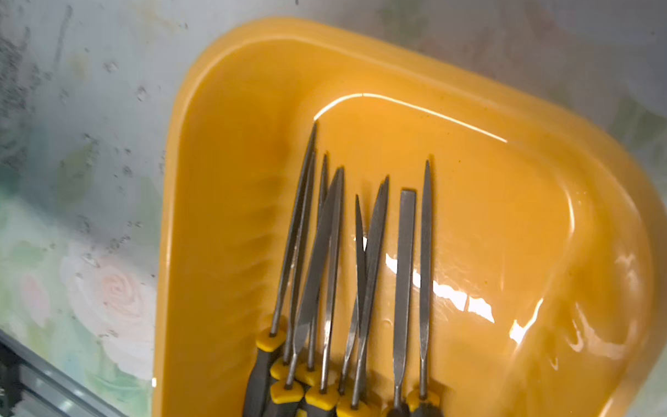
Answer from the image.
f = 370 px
What's the camera's distance to the spot at (x=98, y=141)? Measure in m.
0.267
What's the camera's distance to the spot at (x=274, y=398)? Measure in m.
0.207
What's the camera's distance to the spot at (x=27, y=208)? Measure in m.
0.321
What's the camera's distance to the spot at (x=36, y=301)? Measure in m.
0.352
What's the camera's distance to the spot at (x=55, y=209)? Measure in m.
0.307
What's the camera's distance to the spot at (x=365, y=306)? Measure in m.
0.194
